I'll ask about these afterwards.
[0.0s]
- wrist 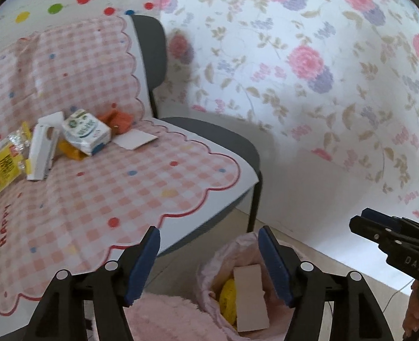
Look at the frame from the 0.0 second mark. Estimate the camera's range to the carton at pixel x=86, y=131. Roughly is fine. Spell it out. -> Thirty-two centimetres
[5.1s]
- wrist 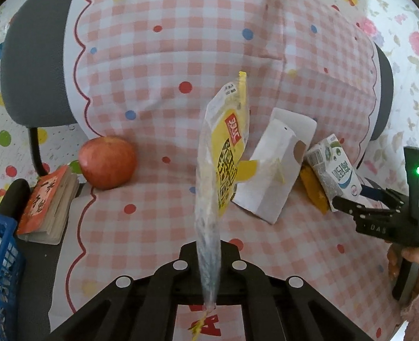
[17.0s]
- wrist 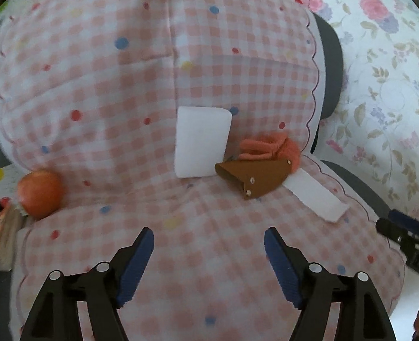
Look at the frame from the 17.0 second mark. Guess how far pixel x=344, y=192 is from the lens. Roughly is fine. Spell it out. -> Twenty-eight centimetres
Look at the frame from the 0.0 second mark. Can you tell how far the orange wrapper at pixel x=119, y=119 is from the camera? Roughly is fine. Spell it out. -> Forty-two centimetres
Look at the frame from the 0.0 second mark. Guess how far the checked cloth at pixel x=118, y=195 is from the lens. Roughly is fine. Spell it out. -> Twenty-four centimetres
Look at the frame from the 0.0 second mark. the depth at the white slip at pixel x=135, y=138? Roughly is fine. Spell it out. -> Forty centimetres
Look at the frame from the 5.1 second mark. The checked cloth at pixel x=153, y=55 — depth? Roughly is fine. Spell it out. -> Seventeen centimetres
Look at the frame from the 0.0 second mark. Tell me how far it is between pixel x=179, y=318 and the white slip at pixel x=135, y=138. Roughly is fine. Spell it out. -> Thirty-seven centimetres
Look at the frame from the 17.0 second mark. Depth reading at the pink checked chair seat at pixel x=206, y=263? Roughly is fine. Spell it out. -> Sixteen centimetres
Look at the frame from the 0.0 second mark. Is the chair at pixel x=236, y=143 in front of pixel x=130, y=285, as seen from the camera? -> Nope
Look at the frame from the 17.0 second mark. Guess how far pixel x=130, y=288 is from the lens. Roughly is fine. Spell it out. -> Seven centimetres
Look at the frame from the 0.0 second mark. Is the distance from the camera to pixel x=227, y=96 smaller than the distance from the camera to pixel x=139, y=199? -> Nope
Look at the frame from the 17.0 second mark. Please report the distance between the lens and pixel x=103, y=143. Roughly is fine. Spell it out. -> Twenty-one centimetres
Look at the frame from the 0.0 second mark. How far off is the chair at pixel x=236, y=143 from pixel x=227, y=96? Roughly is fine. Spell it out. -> Thirty-three centimetres
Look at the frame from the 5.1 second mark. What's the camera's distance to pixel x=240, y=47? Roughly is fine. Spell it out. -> Seventeen centimetres
